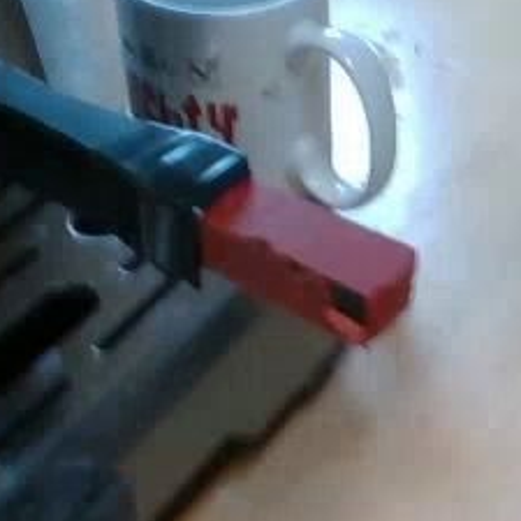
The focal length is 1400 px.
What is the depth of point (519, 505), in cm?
44.9
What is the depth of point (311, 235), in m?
0.31
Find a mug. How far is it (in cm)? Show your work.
Pixel: (232, 42)
Endpoints: (128, 81), (376, 52)
Apparent span = sqrt((376 - 128)**2 + (81 - 52)**2) = 250 px
Actual span ~ 9.9 cm
Distance from the camera = focal length * actual span / apparent span = 1400 * 9.9 / 250 = 55.4 cm
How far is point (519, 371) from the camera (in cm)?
49.9
